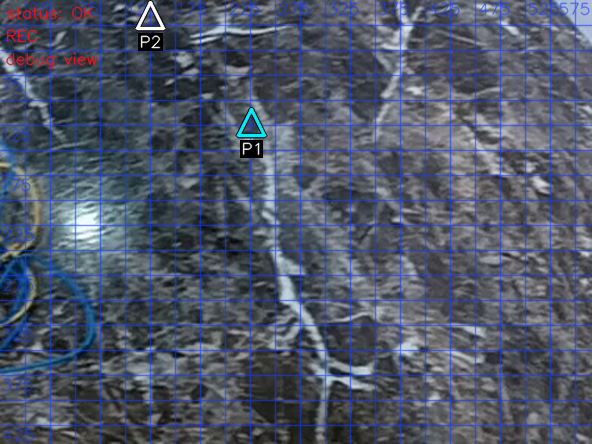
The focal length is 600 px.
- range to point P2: 385 millimetres
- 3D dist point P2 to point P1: 109 millimetres
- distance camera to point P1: 360 millimetres
